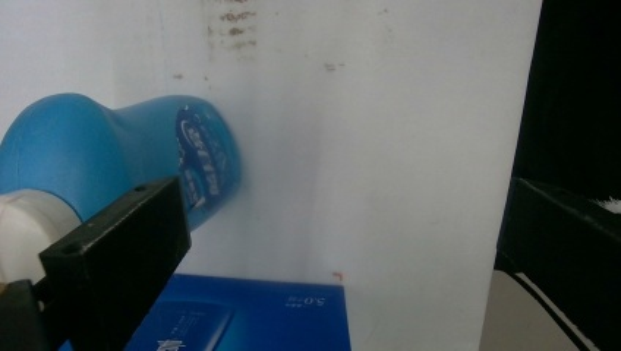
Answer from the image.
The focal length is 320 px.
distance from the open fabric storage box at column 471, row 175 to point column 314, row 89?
No open fabric storage box in view, so I can't say.

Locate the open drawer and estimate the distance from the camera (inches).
I don't see the open drawer anywhere in the frame.

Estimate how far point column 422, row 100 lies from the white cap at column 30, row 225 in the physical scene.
About 10.1 in

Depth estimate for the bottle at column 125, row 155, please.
About 5.1 in

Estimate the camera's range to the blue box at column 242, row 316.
About 9.8 in

